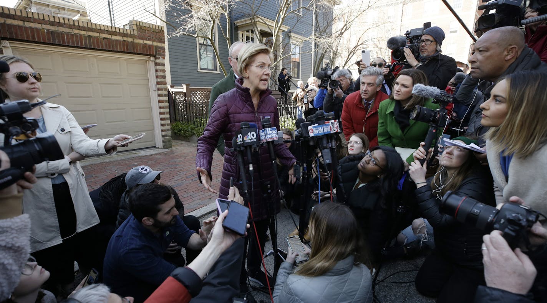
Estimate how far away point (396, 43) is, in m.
4.047
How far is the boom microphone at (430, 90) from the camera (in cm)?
218.4
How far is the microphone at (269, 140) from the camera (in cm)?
180.4
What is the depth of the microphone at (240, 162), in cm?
169.7
